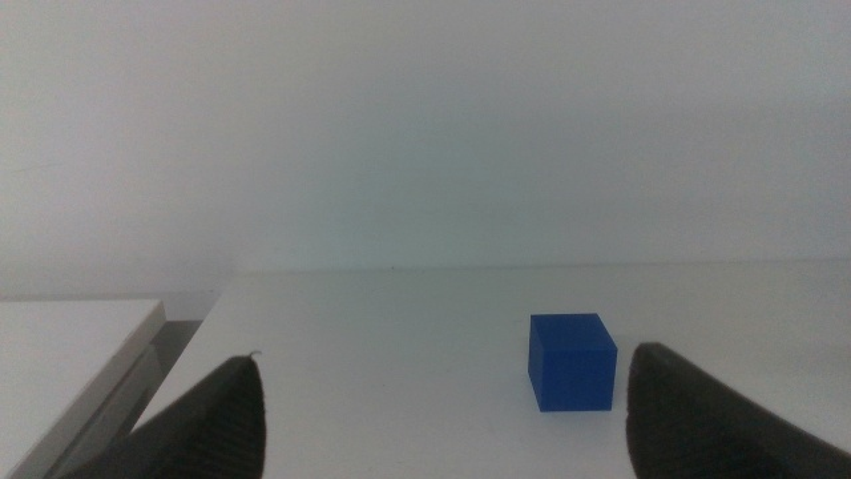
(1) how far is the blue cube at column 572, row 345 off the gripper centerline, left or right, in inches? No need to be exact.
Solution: 4 inches right
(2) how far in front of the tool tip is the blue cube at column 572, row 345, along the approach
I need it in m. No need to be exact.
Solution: 0.26 meters
